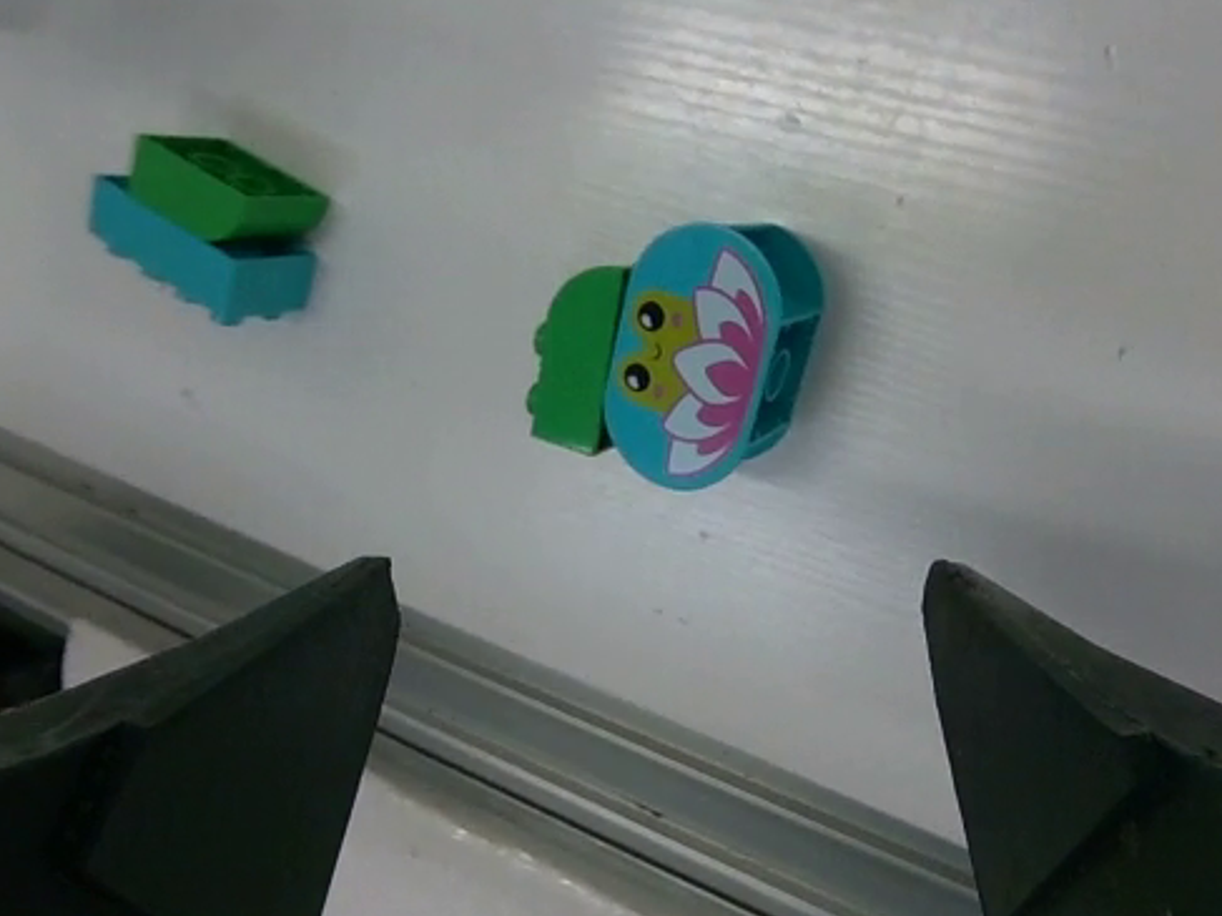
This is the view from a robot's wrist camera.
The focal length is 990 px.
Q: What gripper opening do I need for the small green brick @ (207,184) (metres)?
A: 0.051 m, roughly.
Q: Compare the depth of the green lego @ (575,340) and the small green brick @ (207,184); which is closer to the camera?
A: It looks like the green lego is nearer.
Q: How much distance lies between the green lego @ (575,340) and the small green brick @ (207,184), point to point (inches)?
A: Roughly 5.0 in.
